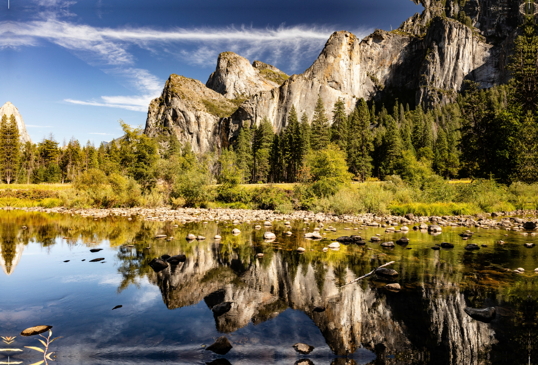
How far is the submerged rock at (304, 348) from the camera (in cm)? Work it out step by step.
Edge pixels: (292, 345), (312, 351)
Physical size ≈ 35.6 cm
Size in the image = sqrt((312 - 292)^2 + (351 - 345)^2) = 21 px
Focal length ≈ 260 px
Depth = focal length * physical size / size in the image = 260 * 35.6 / 21 = 440.8 cm
